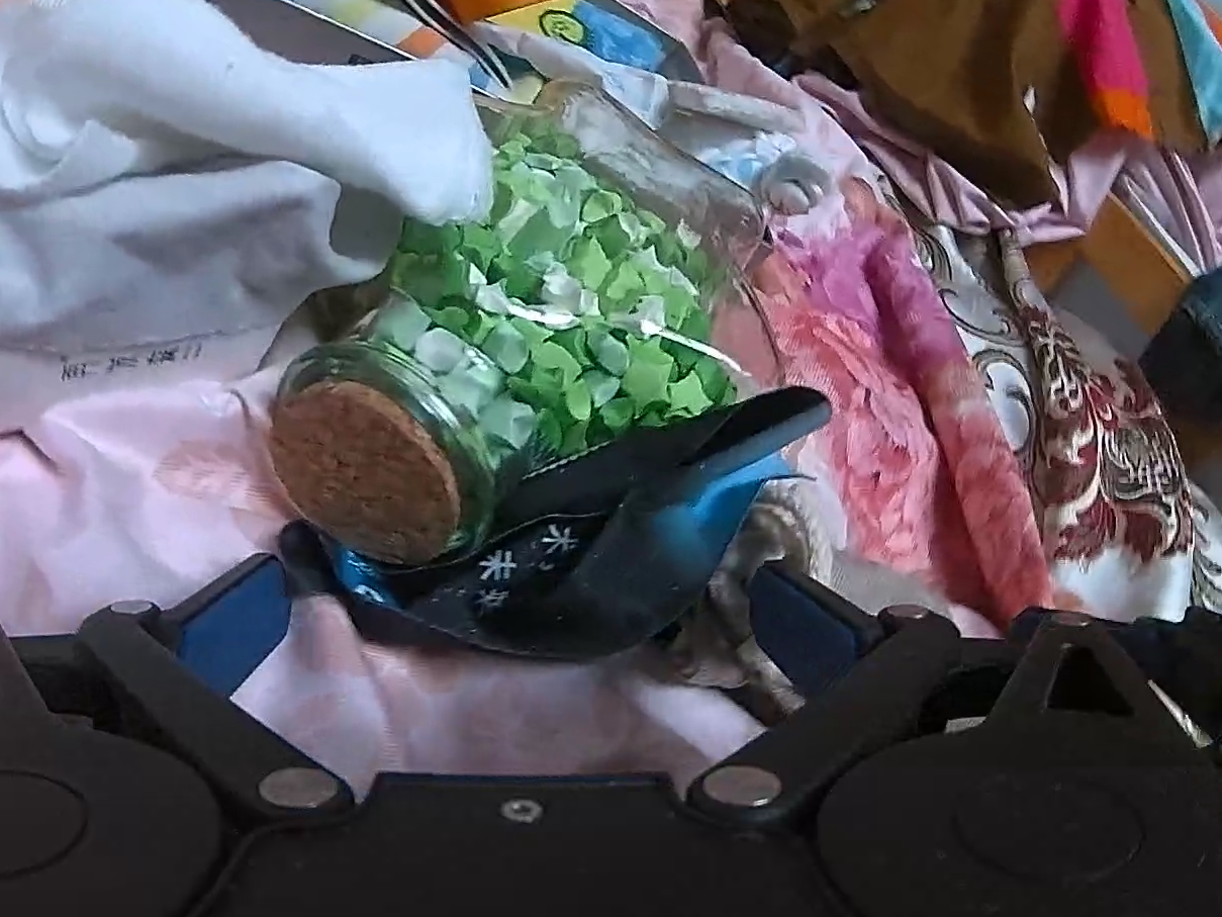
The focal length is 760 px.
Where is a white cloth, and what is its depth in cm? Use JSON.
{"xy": [157, 177], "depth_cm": 11.8}
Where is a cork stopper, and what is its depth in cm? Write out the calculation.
Position in the image: (359, 465)
Endpoints: (275, 409), (455, 529)
Size in pixels = sqrt((455 - 275)^2 + (529 - 409)^2) = 216 px
Actual size ≈ 4.4 cm
Distance = focal length * actual size / size in pixels = 760 * 4.4 / 216 = 15.5 cm
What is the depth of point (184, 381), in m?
0.150
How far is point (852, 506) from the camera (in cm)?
26.1
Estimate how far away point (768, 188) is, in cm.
28.7
